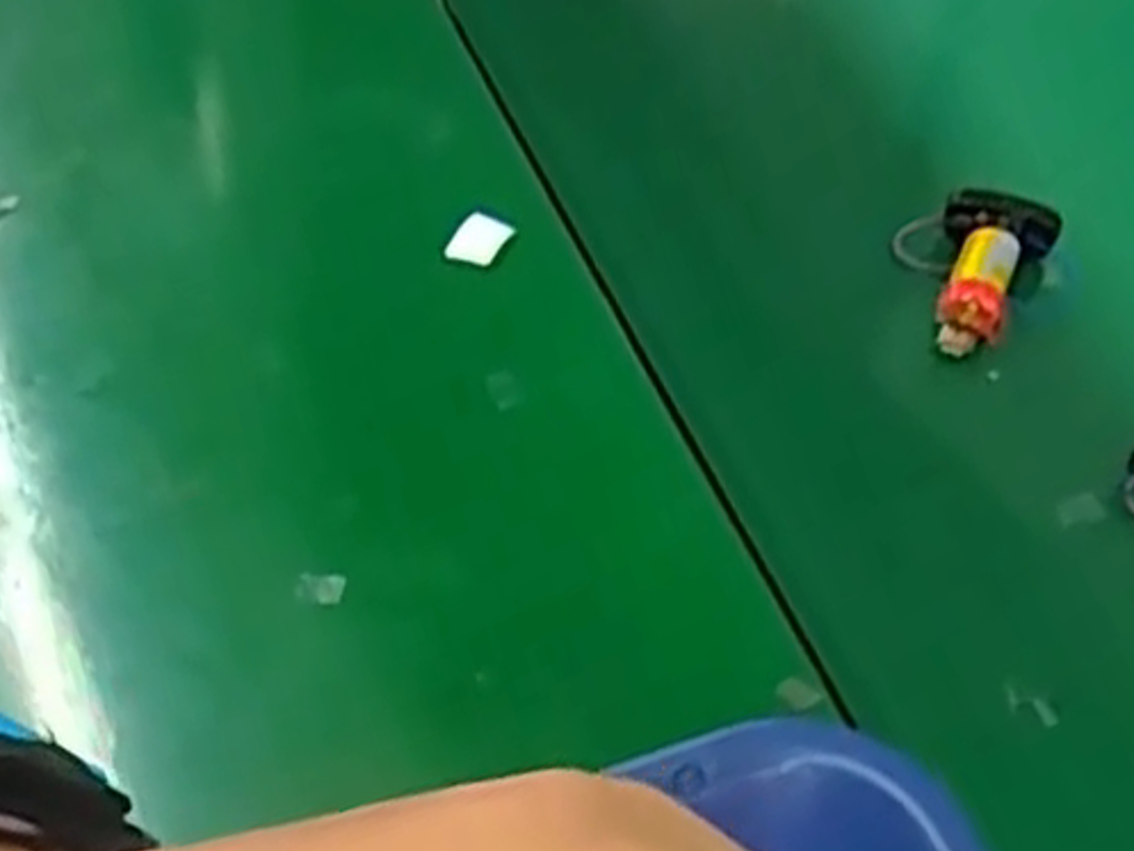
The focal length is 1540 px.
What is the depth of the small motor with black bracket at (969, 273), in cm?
45.6
